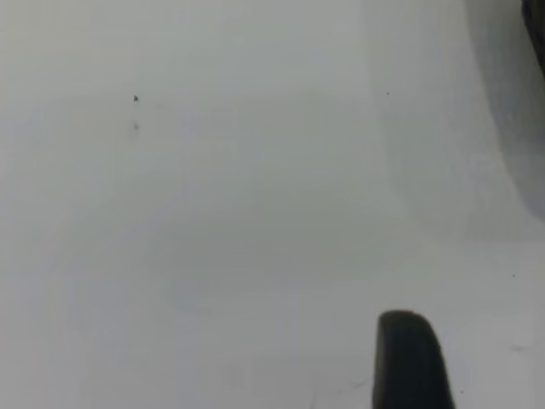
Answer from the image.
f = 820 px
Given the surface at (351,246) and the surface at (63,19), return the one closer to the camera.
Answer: the surface at (351,246)
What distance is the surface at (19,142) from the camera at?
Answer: roughly 0.487 meters
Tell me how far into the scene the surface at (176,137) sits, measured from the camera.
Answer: roughly 0.488 meters
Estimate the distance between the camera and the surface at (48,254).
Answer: roughly 0.455 meters
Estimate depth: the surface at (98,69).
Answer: roughly 0.510 meters
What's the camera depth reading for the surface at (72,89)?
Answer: roughly 0.504 meters
